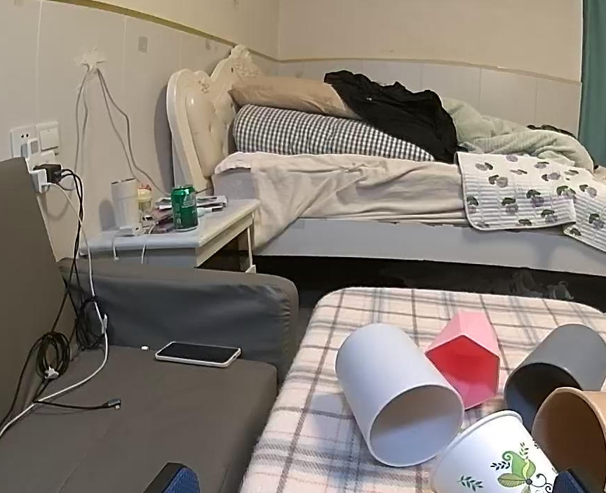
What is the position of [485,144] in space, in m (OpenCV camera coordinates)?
(0.777, -0.485, 1.771)

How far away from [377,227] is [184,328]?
0.83 metres

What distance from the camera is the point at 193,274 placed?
2.900 feet

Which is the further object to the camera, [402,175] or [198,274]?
[402,175]

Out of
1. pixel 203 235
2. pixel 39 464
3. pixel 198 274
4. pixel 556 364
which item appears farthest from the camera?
pixel 203 235

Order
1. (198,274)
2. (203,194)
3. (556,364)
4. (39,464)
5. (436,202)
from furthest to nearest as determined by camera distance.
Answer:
(203,194)
(436,202)
(198,274)
(39,464)
(556,364)

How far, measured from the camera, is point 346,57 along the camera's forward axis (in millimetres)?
2763

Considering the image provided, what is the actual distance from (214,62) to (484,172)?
1.32 m

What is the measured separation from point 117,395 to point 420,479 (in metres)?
0.62

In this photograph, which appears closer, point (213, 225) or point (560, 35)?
point (213, 225)

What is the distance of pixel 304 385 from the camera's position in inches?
14.76

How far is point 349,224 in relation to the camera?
1500 mm

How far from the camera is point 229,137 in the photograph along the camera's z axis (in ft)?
5.87

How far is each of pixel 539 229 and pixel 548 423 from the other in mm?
1308

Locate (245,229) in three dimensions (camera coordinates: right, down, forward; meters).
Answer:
(-0.199, -0.063, 1.485)

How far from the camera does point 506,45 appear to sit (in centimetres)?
251.7

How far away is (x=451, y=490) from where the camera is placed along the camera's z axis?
0.659 ft

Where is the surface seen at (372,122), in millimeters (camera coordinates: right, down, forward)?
(258, -504, 1679)

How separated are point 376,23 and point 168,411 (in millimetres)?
2776

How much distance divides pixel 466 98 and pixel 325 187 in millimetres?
1724

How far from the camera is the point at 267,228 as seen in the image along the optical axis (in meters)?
1.56

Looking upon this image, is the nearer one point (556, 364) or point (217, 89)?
point (556, 364)

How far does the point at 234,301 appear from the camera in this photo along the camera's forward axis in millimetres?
821
